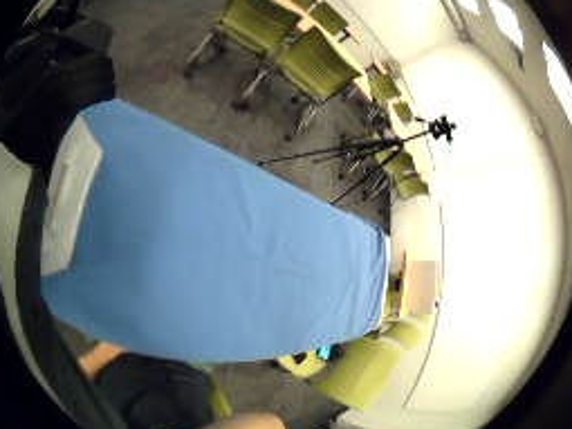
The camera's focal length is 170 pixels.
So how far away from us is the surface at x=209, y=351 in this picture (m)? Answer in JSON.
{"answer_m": 0.262}
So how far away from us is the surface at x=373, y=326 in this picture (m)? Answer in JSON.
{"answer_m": 0.654}
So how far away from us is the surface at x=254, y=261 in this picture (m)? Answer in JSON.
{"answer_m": 0.361}
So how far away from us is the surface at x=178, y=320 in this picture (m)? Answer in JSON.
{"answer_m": 0.241}
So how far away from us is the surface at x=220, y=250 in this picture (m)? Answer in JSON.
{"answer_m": 0.315}
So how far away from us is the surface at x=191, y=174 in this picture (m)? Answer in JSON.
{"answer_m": 0.296}
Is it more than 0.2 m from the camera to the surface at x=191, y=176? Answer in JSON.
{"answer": true}
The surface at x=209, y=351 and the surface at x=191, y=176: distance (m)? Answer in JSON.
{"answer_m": 0.357}
